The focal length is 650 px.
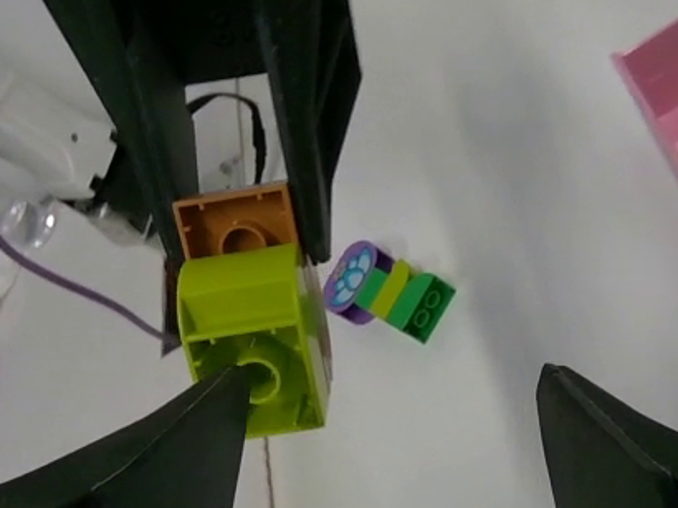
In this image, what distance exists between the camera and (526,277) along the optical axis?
0.444 metres

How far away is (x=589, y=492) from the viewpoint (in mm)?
107

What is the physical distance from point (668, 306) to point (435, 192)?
0.219 meters

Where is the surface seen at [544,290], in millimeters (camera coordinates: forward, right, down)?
(430, 140, 25)

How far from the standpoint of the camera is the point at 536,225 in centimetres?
45.7

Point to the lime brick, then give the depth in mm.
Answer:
(252, 333), 176 mm

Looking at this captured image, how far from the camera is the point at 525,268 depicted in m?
0.448

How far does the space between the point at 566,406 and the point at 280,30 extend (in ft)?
0.390

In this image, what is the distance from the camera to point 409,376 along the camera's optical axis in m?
0.475

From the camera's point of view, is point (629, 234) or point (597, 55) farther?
point (597, 55)

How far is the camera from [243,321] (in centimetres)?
16.9

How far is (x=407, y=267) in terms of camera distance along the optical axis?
1.585 ft

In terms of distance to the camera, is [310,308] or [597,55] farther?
[597,55]

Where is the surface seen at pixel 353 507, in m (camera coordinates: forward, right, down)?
(0.458, 0.010, 0.182)

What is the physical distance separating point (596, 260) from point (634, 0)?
8.56 inches

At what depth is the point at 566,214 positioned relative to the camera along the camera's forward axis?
17.47 inches

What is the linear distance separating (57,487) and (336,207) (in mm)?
534

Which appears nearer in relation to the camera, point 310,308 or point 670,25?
point 310,308
